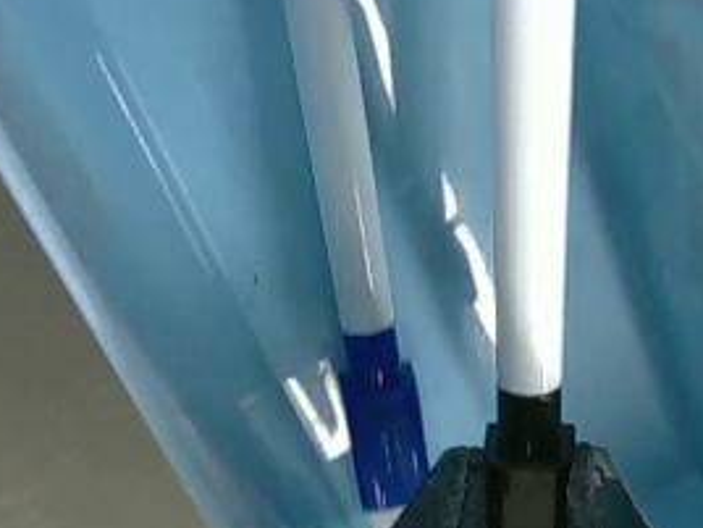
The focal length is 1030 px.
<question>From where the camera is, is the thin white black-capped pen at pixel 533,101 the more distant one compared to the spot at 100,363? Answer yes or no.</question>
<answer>No.</answer>
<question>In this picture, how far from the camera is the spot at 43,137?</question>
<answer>The spot at 43,137 sits about 16.1 cm away.</answer>
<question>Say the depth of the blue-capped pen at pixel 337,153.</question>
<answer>Somewhere near 16.1 cm.</answer>
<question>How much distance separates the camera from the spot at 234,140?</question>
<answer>It's about 16.7 cm away.</answer>
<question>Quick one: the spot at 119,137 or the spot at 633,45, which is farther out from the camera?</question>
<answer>the spot at 119,137</answer>
